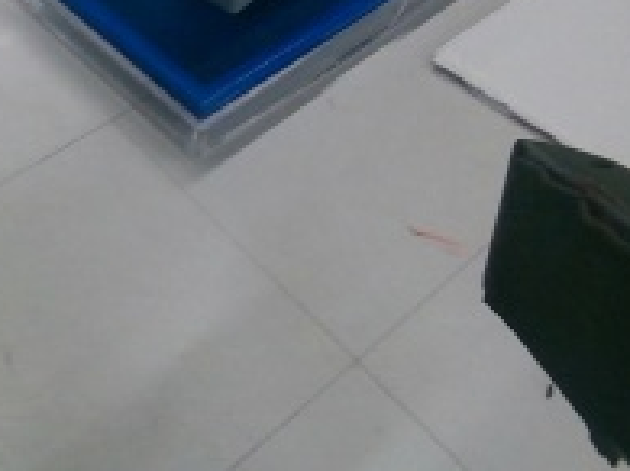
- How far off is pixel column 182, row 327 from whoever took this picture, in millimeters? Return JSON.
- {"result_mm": 159}
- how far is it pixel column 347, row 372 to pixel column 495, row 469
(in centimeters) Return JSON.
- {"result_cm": 3.6}
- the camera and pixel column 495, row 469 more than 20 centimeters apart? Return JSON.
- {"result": false}
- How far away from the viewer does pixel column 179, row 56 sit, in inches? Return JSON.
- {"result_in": 7.4}
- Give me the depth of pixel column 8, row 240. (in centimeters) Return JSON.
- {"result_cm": 16.2}
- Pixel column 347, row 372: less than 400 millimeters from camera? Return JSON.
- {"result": true}
